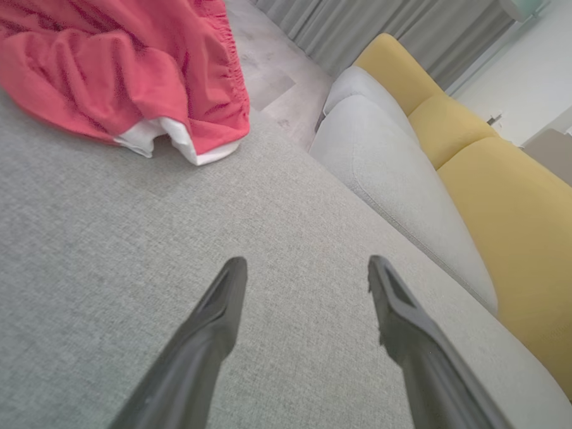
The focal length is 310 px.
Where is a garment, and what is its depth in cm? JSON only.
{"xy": [110, 76], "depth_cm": 17.5}
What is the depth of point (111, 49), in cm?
17.4
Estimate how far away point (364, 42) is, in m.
3.20
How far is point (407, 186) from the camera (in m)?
0.75
